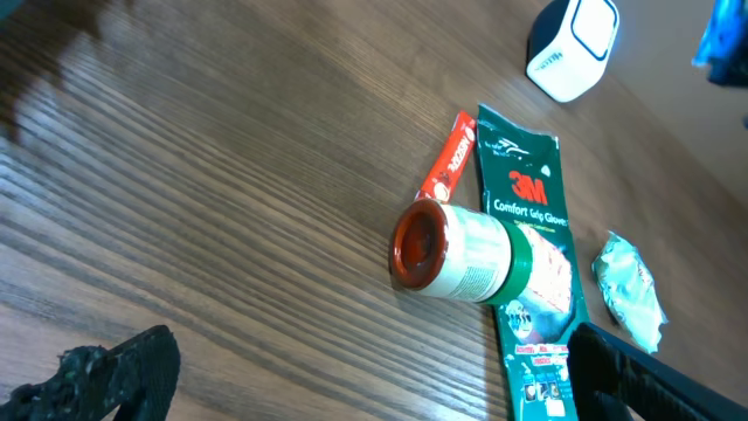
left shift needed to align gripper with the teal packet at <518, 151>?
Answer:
no
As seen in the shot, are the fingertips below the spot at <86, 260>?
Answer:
yes
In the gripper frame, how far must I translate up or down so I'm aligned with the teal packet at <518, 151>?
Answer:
down by 1.8 inches
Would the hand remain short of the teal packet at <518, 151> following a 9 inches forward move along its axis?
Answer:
yes
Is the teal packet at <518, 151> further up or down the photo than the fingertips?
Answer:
up
